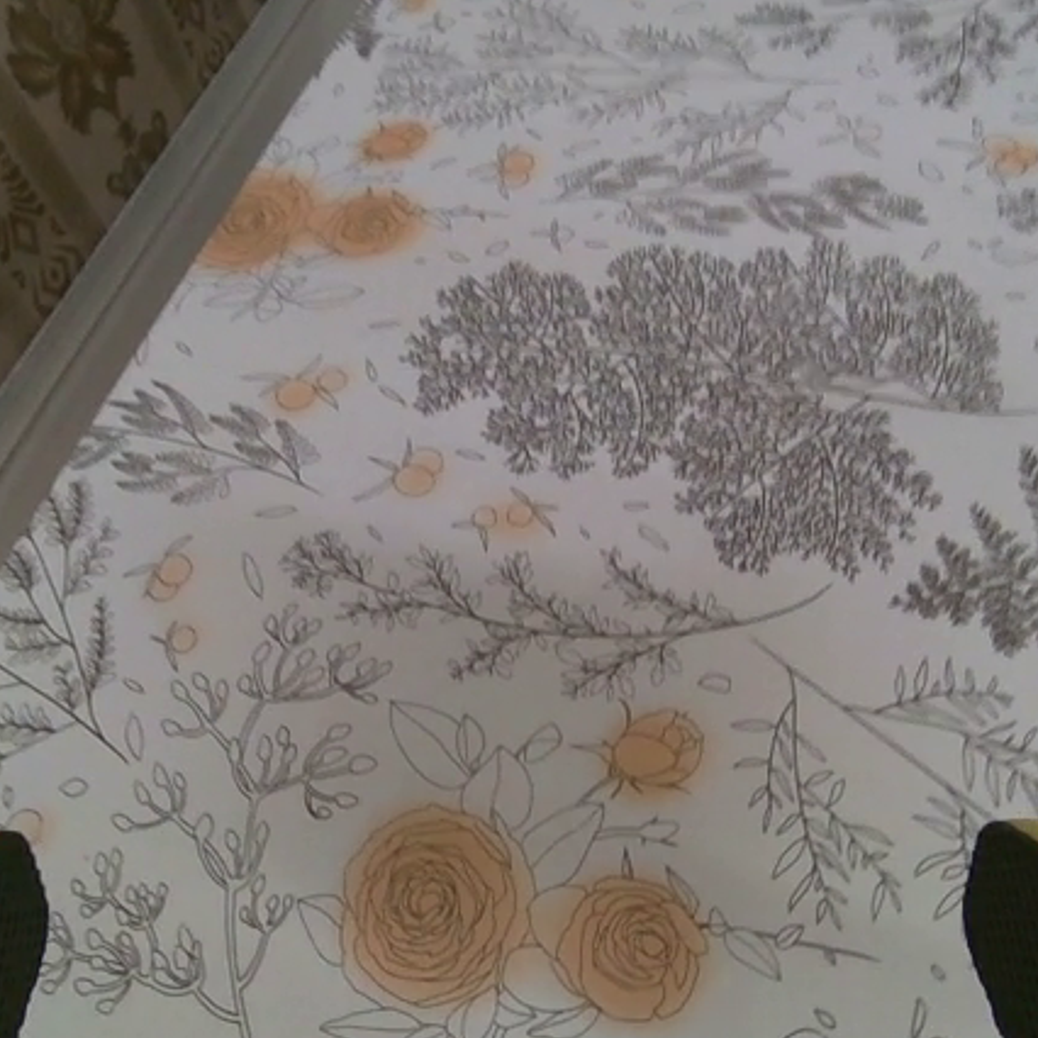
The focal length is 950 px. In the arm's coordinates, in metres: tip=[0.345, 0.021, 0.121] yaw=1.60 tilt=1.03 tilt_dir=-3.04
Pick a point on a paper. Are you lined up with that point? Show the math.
Paper: pixel (666, 481)
Spot straight below the gripper: (572, 991)
Offset right in the image ≈ 0.030 m
Offset up in the image ≈ 0.114 m
Image right, in the arm's axes = (cos(yaw), sin(yaw)) = (cos(1.60), sin(1.60)) = (-0.029, 1.000)
Image up, in the arm's axes = (-sin(yaw), cos(yaw)) = (-1.000, -0.029)
Move = offset right × image right + offset up × image up = 0.030 × (-0.029, 1.000) + 0.114 × (-1.000, -0.029) = (-0.115, 0.027) m
New position = tip + move = (0.345, 0.021) + (-0.115, 0.027) = (0.230, 0.048) m
Length of the move = √((-0.115)² + 0.027²) = 0.118 m
Lined up (within 0.02 m)? 0.118 ≥ 0.02, so no
